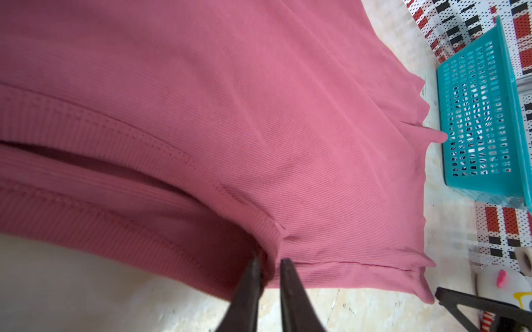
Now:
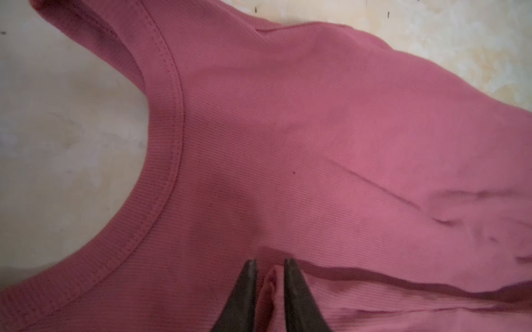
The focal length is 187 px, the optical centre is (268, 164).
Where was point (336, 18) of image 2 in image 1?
out of view
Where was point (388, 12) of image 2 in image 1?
out of view
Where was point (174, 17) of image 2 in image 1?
out of view
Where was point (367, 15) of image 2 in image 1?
out of view
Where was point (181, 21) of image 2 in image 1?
out of view
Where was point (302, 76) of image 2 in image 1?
out of view
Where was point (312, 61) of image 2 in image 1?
out of view
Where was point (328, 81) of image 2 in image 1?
out of view
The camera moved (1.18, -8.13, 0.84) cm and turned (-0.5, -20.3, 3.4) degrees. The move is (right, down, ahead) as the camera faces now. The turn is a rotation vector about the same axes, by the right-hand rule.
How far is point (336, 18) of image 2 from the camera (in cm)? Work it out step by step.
Match in image 1: out of view, so can't triangulate
Depth ≈ 15.4 cm
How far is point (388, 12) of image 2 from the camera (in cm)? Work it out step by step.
Match in image 1: out of view, so can't triangulate
Depth ≈ 17.2 cm
